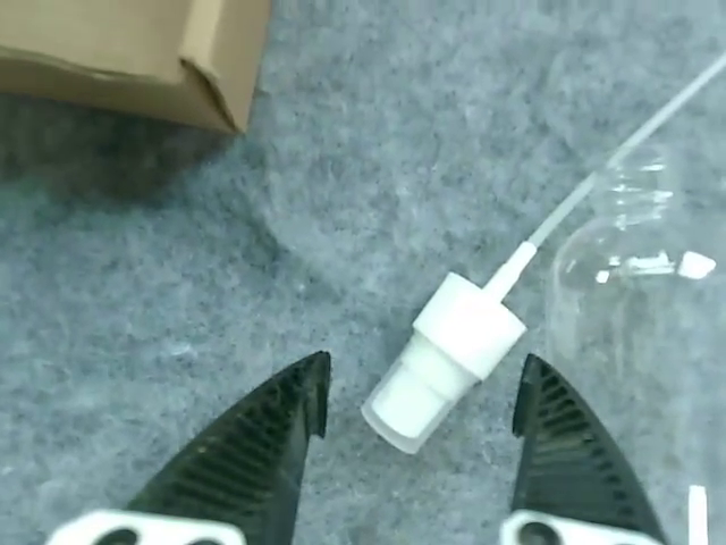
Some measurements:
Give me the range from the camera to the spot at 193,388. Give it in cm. Roughly 12.8 cm.
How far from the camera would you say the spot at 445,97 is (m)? Depth: 0.135 m.
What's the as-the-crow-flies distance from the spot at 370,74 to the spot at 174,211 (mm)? My estimate is 62 mm.
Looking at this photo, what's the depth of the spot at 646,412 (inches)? Its depth is about 5.2 in.
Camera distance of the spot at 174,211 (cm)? Somewhere near 13.0 cm.
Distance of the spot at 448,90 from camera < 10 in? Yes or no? Yes.
